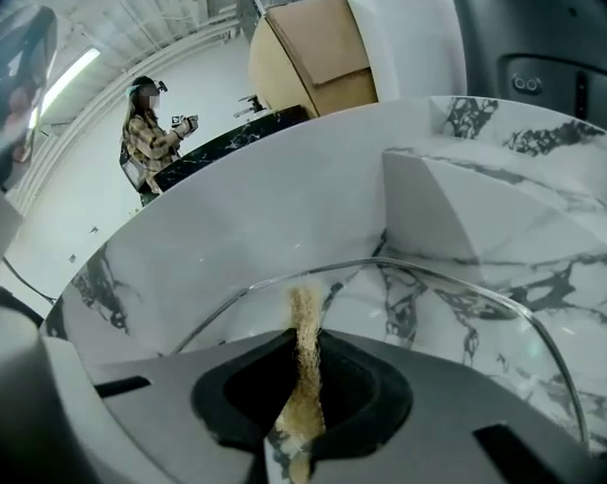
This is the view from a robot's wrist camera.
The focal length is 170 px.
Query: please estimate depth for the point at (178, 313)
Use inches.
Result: 5.4
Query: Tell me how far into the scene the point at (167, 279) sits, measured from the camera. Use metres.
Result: 0.118
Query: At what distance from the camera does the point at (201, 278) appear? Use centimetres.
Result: 13.0
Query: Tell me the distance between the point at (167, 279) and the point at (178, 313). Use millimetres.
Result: 43
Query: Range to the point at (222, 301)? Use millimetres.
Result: 150
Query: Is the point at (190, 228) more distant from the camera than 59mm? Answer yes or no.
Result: yes
